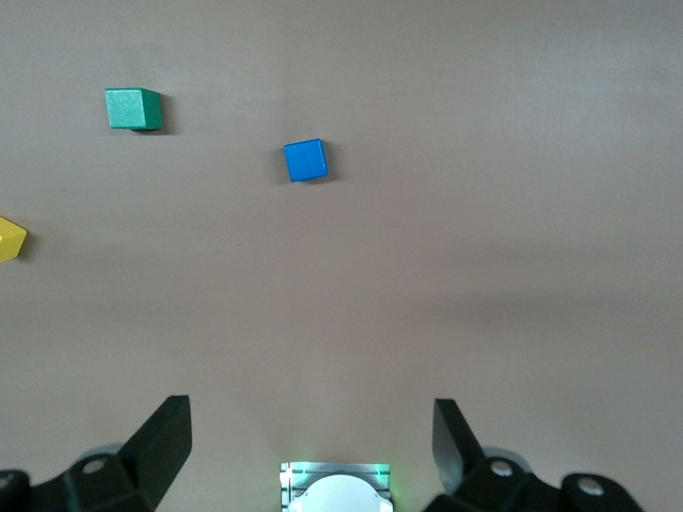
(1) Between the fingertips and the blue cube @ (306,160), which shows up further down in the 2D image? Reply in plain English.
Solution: In the 2D image, the fingertips appear further down.
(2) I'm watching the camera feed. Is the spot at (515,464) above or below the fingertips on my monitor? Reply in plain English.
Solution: In the frame, the spot at (515,464) is below the fingertips.
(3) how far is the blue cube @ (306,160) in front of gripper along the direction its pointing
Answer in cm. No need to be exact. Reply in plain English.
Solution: Only counting the approach direction, the blue cube @ (306,160) is forward of the fingertip plane by 40 cm.
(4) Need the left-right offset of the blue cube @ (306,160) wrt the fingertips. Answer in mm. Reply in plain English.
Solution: Measured sideways from the fingers, the position of the blue cube @ (306,160) is 35 mm to the left.
